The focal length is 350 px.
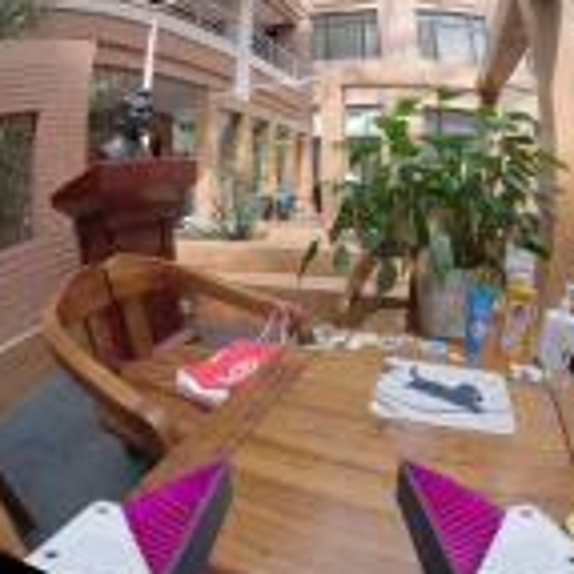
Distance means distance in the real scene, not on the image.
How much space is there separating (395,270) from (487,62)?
11.673 ft

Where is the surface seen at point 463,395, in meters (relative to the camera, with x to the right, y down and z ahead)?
(0.323, 0.191, 0.563)

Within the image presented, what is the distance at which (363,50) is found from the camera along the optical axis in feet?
20.60

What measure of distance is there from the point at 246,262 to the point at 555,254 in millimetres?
2126

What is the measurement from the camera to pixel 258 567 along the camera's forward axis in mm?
276

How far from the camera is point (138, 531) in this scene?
0.272ft

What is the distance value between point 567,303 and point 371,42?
7.89 m

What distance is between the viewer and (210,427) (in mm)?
518

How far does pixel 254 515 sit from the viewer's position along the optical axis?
1.148ft

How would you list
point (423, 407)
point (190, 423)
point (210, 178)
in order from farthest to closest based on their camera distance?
point (210, 178) > point (190, 423) > point (423, 407)

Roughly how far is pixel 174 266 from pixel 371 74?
4.61m

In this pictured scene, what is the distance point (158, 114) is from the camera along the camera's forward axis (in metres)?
5.99

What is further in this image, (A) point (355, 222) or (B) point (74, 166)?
(B) point (74, 166)

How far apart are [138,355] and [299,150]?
23.085 feet

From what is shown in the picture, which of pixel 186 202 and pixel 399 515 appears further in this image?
pixel 186 202

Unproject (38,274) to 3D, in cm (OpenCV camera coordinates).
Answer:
(-146.2, -13.0, 167.0)

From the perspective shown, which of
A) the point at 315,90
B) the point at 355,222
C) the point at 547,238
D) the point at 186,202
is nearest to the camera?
the point at 355,222

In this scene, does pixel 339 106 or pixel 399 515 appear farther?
pixel 339 106

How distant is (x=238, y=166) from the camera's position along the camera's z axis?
20.439 feet

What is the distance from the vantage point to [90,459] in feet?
3.62

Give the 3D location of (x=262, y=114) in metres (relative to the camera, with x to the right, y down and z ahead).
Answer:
(-0.523, -3.448, 6.368)

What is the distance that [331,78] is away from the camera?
448.6cm

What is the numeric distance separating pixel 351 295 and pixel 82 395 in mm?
1454
